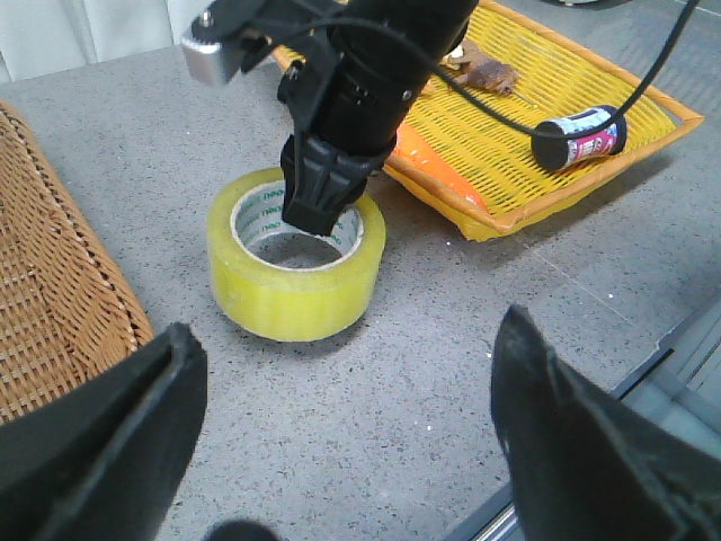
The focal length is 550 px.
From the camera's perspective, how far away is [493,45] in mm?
651

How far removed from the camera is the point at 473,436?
0.337 m

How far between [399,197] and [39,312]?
292 millimetres

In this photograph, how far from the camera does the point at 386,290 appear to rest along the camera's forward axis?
41.8 cm

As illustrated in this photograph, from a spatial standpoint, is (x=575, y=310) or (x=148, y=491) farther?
(x=575, y=310)

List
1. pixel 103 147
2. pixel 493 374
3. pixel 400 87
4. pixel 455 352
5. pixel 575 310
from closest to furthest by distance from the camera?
pixel 493 374 → pixel 400 87 → pixel 455 352 → pixel 575 310 → pixel 103 147

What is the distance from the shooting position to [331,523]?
0.974 feet

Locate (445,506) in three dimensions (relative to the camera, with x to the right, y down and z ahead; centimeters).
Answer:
(4.6, 14.3, 30.6)

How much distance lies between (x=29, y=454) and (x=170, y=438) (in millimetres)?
27

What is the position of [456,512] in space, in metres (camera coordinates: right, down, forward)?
(0.052, 0.146, 0.304)

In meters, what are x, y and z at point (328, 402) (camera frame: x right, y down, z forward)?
(-0.021, 0.099, 0.348)

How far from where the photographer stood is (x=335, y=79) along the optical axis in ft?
0.932

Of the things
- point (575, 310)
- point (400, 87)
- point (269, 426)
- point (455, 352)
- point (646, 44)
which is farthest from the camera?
point (646, 44)

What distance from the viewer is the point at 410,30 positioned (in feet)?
0.841

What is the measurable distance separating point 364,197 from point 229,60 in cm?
12.8

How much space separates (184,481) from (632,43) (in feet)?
2.553

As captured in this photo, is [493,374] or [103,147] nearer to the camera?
[493,374]

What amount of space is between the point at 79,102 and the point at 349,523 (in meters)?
0.513

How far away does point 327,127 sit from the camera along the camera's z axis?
0.303m

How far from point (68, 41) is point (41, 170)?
310mm

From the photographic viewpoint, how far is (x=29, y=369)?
338mm

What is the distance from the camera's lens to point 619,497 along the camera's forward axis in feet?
0.236

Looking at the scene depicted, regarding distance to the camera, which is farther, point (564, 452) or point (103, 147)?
point (103, 147)
